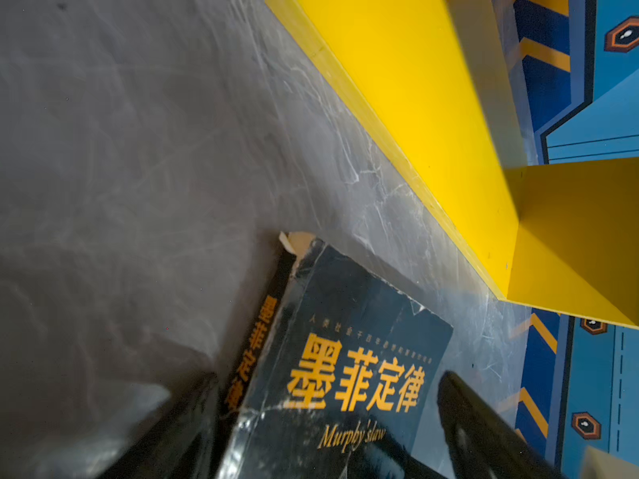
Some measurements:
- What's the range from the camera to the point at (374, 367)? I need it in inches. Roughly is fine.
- About 5 in.
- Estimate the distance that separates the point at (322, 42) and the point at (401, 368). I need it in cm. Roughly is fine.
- About 16 cm.
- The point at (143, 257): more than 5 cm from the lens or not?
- Yep.
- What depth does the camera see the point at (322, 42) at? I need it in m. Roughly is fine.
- About 0.11 m.
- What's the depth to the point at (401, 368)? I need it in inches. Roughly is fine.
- About 6 in.
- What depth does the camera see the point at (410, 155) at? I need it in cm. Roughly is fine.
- About 16 cm.
